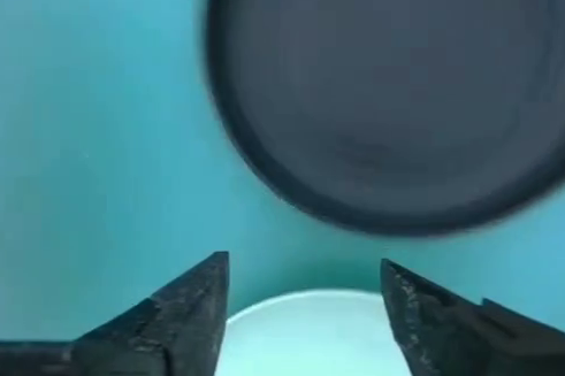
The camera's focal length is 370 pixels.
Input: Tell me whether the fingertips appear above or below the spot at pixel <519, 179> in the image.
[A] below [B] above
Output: A
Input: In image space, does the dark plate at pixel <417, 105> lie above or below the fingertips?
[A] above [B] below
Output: A
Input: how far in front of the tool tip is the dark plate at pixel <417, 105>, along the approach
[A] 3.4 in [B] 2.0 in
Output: A
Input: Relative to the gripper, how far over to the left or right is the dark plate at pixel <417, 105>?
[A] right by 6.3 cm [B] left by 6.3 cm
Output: A
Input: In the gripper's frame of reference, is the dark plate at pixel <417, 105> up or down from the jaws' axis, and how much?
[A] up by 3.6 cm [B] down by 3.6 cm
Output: A
